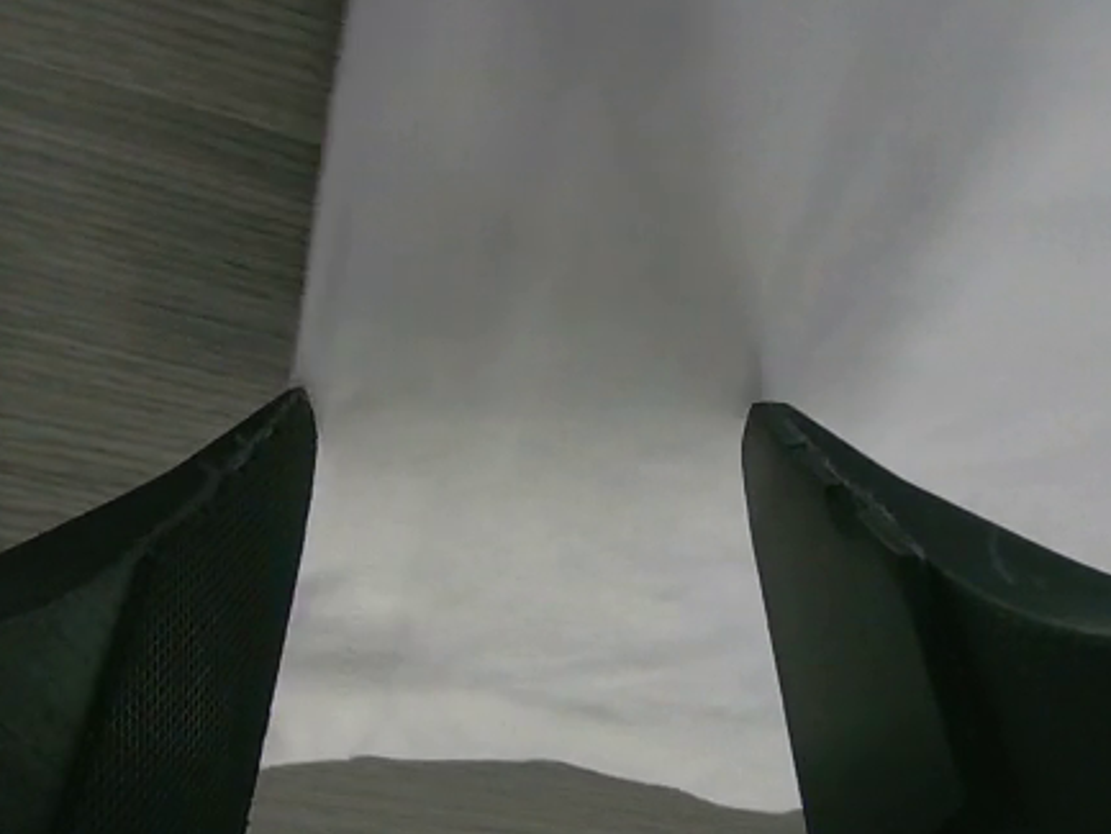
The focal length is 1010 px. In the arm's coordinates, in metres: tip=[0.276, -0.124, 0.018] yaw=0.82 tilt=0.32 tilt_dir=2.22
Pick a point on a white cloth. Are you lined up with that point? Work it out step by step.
White cloth: at (878, 57)
Where the gripper would land: (534, 395)
Offset right in the picture ≈ 0.043 m
Offset up in the picture ≈ 0.054 m
Picture right, in the arm's axes = (cos(yaw), sin(yaw)) = (cos(0.82), sin(0.82)) = (0.682, 0.731)
Picture up, in the arm's axes = (-sin(yaw), cos(yaw)) = (-0.731, 0.682)
Move = offset right × picture right + offset up × picture up = 0.043 × (0.682, 0.731) + 0.054 × (-0.731, 0.682) = (-0.010, 0.068) m
Goal = tip + move = (0.276, -0.124) + (-0.010, 0.068) = (0.266, -0.056) m
Length of the move = √((-0.010)² + 0.068²) = 0.069 m
Lined up (within 0.02 m)? 0.069 ≥ 0.02, so no
